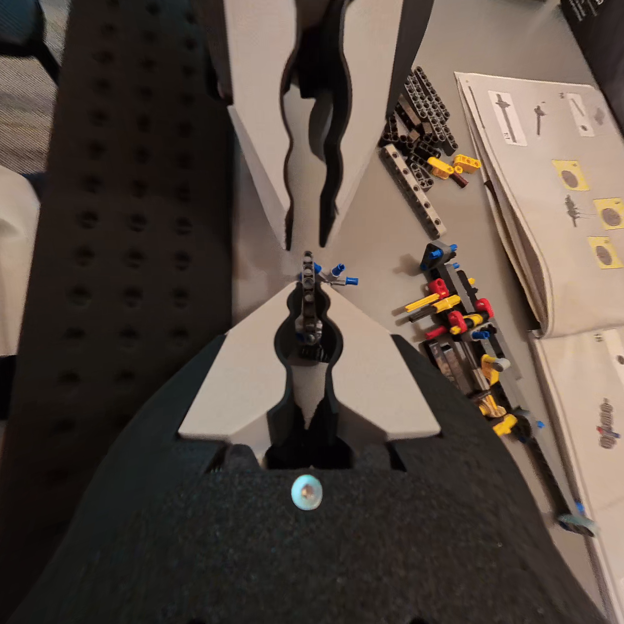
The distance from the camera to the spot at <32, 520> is 4.5 in.
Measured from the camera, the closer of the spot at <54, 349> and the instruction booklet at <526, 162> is the spot at <54, 349>.
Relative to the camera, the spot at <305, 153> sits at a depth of 8.0 in.
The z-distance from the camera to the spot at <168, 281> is 5.7 in.
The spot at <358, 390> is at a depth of 2.9 in.
